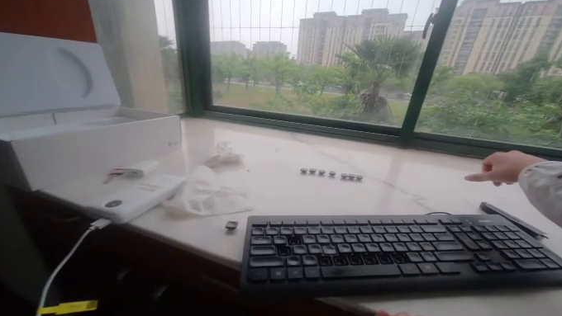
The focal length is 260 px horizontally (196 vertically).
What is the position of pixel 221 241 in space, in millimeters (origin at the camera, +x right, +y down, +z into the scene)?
(-80, 152, 365)

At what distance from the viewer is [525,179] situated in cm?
33.3

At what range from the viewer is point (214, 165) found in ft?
2.089

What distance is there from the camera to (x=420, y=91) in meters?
0.756

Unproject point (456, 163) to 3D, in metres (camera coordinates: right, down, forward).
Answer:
(0.560, 0.023, 0.774)

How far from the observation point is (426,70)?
0.727m

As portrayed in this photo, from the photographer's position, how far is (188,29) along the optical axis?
1.027m

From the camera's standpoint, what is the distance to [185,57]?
110.0 centimetres

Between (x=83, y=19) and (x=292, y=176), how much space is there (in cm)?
72.1

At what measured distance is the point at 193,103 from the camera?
1.189m

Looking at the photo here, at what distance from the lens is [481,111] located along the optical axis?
4208 mm

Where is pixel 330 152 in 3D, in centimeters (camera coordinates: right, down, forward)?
(15.4, -2.1, 76.9)

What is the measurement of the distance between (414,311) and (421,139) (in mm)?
723

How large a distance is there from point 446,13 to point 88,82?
0.981 m

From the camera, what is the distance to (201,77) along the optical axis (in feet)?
3.745
